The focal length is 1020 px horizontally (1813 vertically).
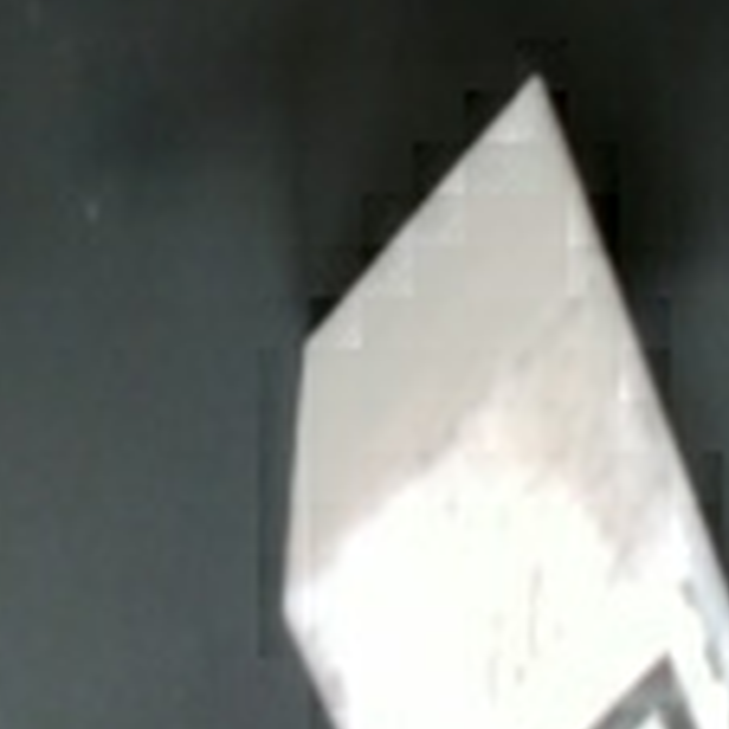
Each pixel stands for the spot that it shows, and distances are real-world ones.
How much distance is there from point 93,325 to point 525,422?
0.169 feet

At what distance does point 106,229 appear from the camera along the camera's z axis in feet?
0.352

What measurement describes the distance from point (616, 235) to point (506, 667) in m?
0.035

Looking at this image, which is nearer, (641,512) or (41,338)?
(641,512)

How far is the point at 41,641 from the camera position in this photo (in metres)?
0.118

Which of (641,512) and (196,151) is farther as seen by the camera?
(196,151)

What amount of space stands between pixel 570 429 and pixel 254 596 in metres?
0.049

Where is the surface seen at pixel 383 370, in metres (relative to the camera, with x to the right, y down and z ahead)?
(0.002, 0.000, 0.094)

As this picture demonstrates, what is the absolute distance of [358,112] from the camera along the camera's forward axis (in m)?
0.105

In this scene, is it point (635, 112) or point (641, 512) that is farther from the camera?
point (635, 112)

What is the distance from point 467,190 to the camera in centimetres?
10.1

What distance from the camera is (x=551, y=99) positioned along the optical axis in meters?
0.105

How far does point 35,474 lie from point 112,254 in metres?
0.017

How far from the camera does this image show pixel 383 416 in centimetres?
8.9

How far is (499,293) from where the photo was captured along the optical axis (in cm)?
8.6

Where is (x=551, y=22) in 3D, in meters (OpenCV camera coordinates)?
(0.019, -0.020, 0.103)

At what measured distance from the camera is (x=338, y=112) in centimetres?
10.5

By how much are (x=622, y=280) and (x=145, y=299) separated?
5.1 centimetres

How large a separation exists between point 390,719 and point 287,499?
0.105ft

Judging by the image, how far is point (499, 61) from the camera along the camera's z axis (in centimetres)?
10.4

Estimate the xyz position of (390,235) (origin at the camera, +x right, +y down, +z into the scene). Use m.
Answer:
(0.003, -0.008, 0.108)
